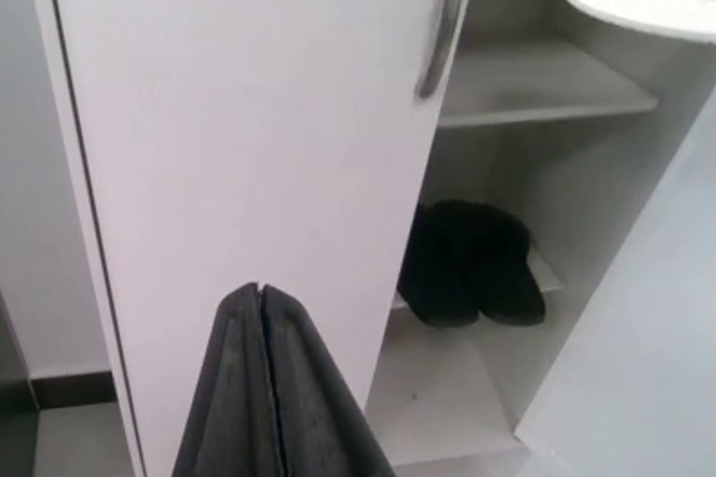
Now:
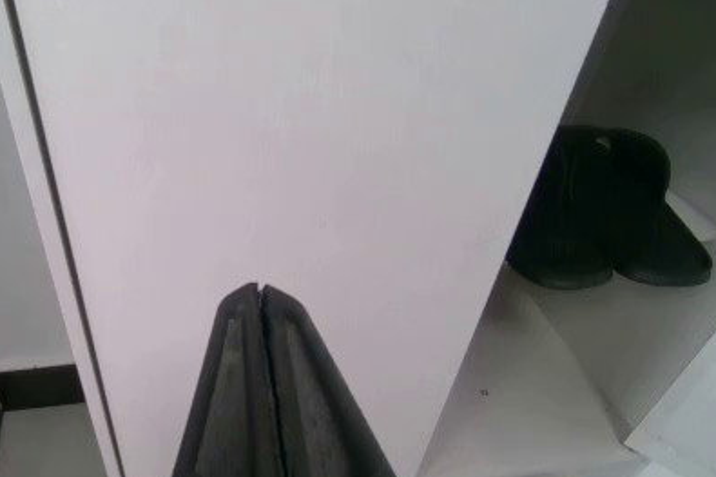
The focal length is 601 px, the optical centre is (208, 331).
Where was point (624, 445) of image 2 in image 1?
[514, 436]
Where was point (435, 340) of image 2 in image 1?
[354, 362]
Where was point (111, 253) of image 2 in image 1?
[142, 312]
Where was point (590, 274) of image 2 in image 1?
[463, 317]
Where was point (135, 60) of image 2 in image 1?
[160, 214]
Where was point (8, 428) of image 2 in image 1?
[43, 424]
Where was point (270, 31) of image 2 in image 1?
[236, 199]
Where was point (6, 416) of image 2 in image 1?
[42, 413]
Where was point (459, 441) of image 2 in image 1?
[392, 433]
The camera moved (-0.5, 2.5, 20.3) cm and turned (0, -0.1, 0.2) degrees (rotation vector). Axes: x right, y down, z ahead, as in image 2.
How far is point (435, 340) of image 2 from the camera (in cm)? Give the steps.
Same point in image 1: (354, 362)
Lens distortion: small
With the camera's turn undone = (354, 362) rotated by (0, 0.1, -0.2) degrees = (355, 362)
Parallax in x = 355 - 435 = -80 px
Pixels from centre = 355 - 208 = 147 px
Depth = (focal length × move right - pixels from centre × move ahead) / parallax = (601 × (-0.5) - 147 × 20.3) / (-80) = (-300.5 - 2984.1) / (-80) = -3284.6 / (-80) = 41.1 cm
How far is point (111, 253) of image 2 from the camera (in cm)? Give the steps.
Same point in image 1: (142, 312)
Lens distortion: small
With the camera's turn undone = (142, 312) rotated by (0, 0.1, -0.2) degrees = (143, 312)
Parallax in y = 312 - 253 = 59 px
Pixels from centre = 312 - 331 = -19 px
Depth = (focal length × move down - pixels from centre × move ahead) / parallax = (601 × 2.5 - (-19) × 20.3) / 59 = (1502.5 - (-385.7)) / 59 = 1888.2 / 59 = 32.0 cm
